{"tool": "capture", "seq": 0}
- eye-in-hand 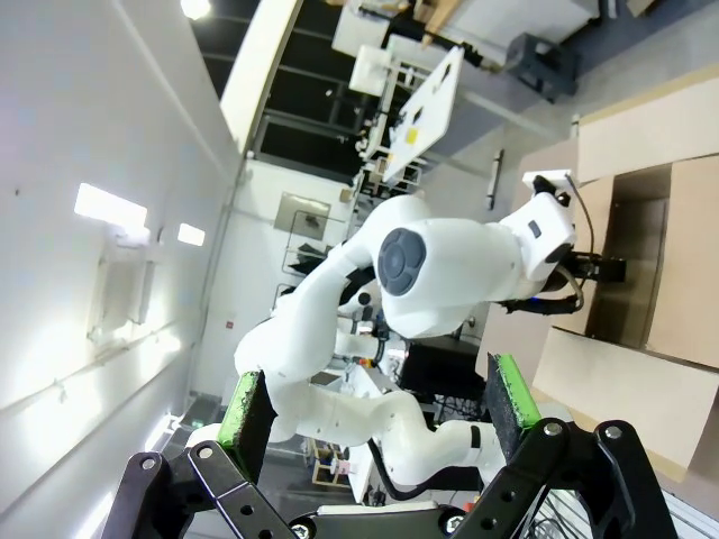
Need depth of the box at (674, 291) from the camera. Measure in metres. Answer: The camera's distance to the box at (674, 291) comes out to 0.37m.
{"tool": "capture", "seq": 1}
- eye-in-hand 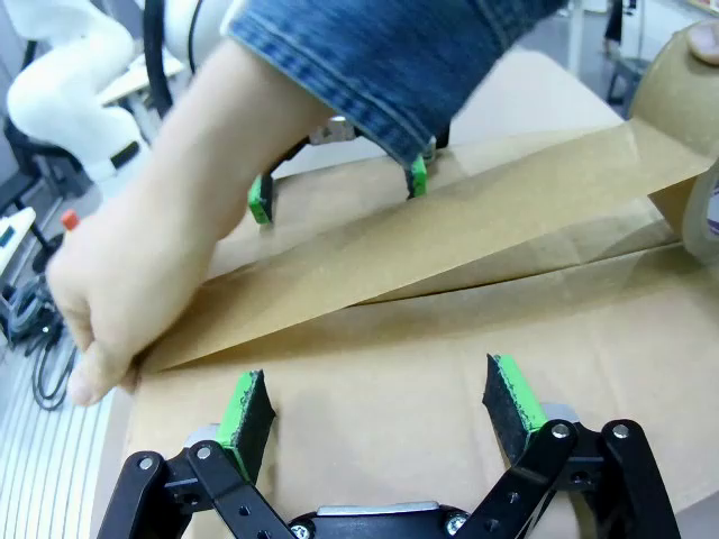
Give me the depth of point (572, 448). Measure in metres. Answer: Along the camera's viewing axis, point (572, 448) is 0.08m out.
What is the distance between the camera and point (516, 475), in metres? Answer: The range from the camera to point (516, 475) is 0.08m.
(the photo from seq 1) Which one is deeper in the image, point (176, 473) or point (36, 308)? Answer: Of point (36, 308) and point (176, 473), the one with the larger depth is point (36, 308).
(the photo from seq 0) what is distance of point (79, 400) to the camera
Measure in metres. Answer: The estimated depth of point (79, 400) from the camera is 1.47m.
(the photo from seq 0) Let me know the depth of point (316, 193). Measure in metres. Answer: The z-distance from the camera to point (316, 193) is 3.14m.
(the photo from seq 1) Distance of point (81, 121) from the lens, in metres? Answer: The z-distance from the camera to point (81, 121) is 0.39m.
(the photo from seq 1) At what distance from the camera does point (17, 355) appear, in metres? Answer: The z-distance from the camera to point (17, 355) is 0.50m.
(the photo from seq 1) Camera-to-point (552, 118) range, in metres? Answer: From the lens, point (552, 118) is about 0.46m away.
